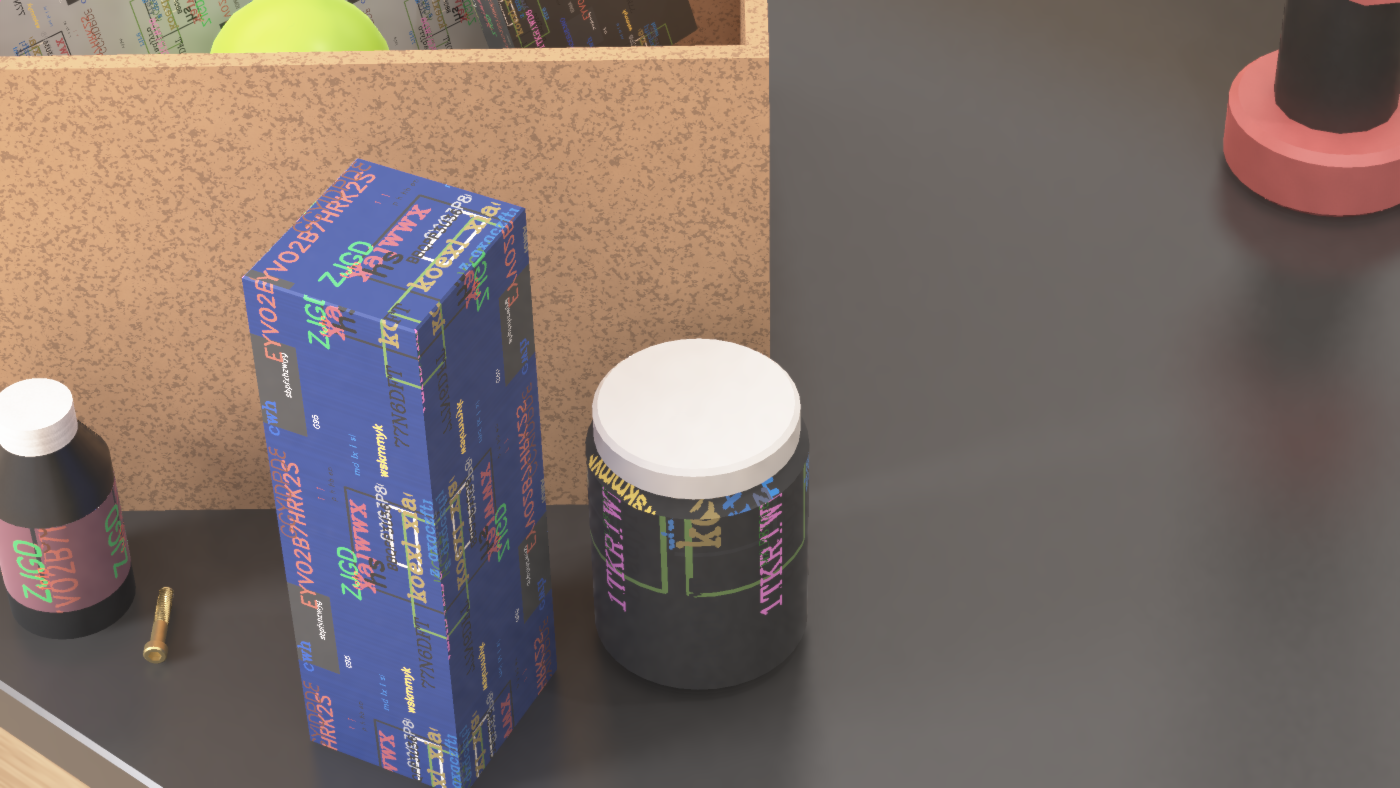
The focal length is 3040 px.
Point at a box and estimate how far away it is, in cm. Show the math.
Position in the image: (407, 468)
Opposite edges: (272, 482), (542, 464)
Size in pixels = √((542 − 272)² + (482 − 464)²) = 271 px
Real size ≈ 10.0 cm
Depth = focal length × real size ÷ size in pixels = 3040 × 10.0 ÷ 271 = 112.2 cm
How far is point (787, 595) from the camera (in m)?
1.150
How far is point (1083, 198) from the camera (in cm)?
139.7
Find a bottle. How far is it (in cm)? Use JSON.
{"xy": [59, 517], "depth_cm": 115.3}
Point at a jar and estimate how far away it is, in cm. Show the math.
Position in the image: (698, 513)
Opposite edges: (697, 339), (697, 689)
Size in pixels = 689 − 339 = 350 px
Real size ≈ 13.3 cm
Depth = focal length × real size ÷ size in pixels = 3040 × 13.3 ÷ 350 = 115.5 cm
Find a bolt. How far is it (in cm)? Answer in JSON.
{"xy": [160, 628], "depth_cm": 118.7}
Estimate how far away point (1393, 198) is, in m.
1.379
